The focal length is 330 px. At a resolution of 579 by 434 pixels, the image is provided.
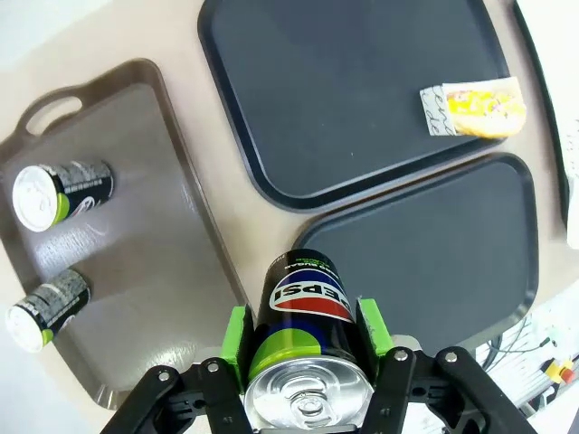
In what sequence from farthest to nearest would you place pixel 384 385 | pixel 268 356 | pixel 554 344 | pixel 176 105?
pixel 554 344 > pixel 176 105 > pixel 268 356 > pixel 384 385

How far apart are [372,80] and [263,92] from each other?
115mm

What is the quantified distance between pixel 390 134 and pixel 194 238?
0.782 ft

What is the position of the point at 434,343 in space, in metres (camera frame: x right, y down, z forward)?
(0.203, 0.170, 0.407)

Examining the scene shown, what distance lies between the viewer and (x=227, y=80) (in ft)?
1.008

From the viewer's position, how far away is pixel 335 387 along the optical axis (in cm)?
10.4

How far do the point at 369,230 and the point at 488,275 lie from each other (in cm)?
19.6

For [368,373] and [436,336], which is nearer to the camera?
[368,373]

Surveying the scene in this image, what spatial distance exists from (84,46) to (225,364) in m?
0.371

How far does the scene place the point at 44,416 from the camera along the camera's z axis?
0.410m

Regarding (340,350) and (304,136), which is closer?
(340,350)

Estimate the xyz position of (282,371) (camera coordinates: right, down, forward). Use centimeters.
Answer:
(-0.2, 5.0, 10.3)

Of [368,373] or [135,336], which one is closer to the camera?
[368,373]

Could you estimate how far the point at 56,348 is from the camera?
1.114ft

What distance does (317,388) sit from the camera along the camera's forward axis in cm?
10.4

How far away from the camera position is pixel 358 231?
1.171 feet

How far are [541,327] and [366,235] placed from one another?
2.078ft

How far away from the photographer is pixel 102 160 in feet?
1.030

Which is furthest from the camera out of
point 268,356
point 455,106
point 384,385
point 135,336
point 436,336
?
point 436,336

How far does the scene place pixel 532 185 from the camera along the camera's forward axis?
356 millimetres

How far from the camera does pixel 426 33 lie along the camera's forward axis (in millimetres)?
307

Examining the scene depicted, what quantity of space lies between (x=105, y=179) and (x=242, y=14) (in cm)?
22.1

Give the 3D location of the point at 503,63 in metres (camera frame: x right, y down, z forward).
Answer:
(0.271, -0.200, 0.318)
